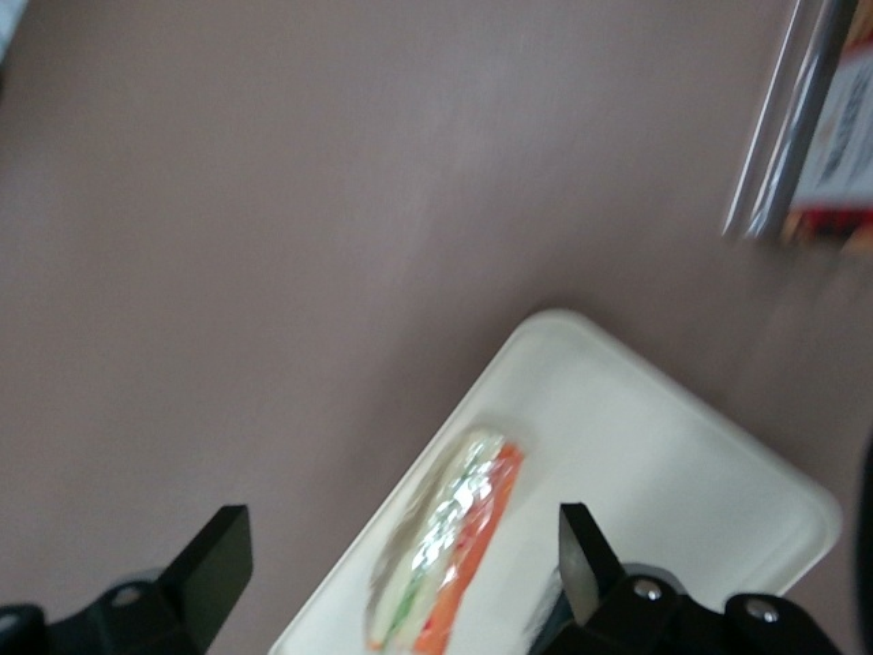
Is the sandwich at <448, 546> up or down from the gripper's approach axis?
The gripper should go down.
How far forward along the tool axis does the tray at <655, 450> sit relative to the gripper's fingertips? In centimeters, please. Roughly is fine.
Approx. 20 cm.
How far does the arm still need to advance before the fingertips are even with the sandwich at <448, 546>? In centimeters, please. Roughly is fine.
About 17 cm.
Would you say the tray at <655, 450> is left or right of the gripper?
Confirmed: right.
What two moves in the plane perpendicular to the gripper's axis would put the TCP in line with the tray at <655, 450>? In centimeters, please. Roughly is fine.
It's 16 cm to the right and 6 cm down in the gripper's frame.
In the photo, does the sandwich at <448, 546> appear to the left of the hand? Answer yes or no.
No
